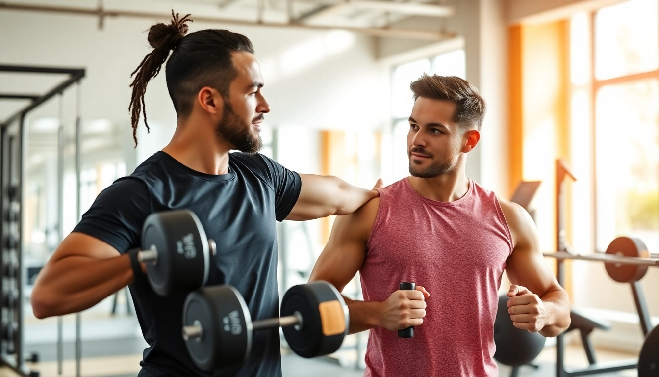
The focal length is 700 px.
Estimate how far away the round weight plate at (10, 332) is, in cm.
546.1
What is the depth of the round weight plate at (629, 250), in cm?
414.1
